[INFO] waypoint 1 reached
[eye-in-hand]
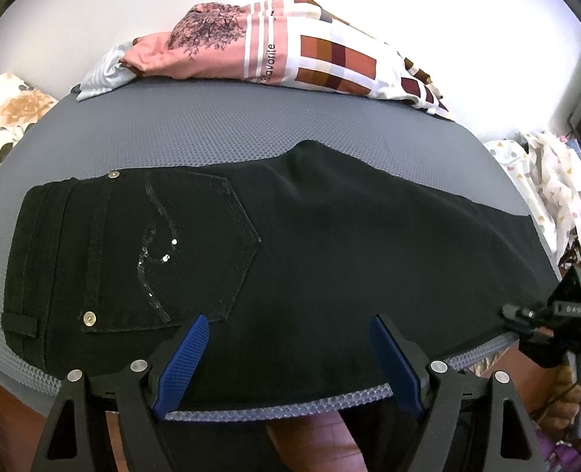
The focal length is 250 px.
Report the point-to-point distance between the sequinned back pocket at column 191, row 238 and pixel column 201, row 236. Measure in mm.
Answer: 8
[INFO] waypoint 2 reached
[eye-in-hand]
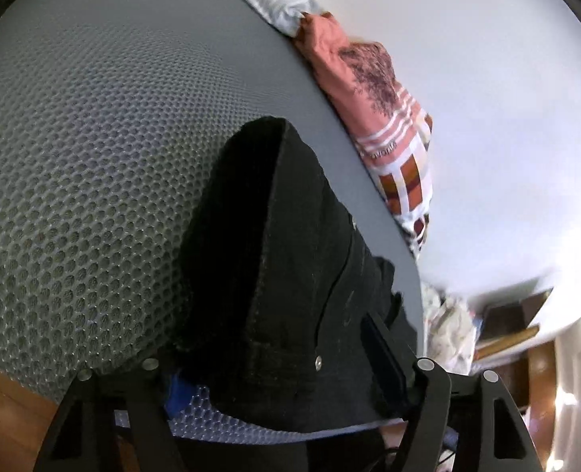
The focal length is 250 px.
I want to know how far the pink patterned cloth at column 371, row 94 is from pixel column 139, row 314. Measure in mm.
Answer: 511
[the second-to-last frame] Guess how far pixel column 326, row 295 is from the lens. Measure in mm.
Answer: 173
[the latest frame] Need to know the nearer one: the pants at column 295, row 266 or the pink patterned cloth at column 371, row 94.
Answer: pants
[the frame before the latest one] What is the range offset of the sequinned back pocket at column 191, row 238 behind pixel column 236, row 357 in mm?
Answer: 27
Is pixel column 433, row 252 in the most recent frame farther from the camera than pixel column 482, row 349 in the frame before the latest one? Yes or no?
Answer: yes
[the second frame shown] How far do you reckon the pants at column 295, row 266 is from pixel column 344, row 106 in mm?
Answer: 430
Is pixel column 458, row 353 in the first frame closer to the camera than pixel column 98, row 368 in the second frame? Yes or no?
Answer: no
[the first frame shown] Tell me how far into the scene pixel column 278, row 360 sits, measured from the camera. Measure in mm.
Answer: 141
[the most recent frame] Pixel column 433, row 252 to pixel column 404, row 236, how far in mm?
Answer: 374
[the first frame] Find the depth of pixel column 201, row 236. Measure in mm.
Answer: 167
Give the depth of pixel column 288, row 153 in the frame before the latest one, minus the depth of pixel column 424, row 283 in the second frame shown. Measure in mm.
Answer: -905
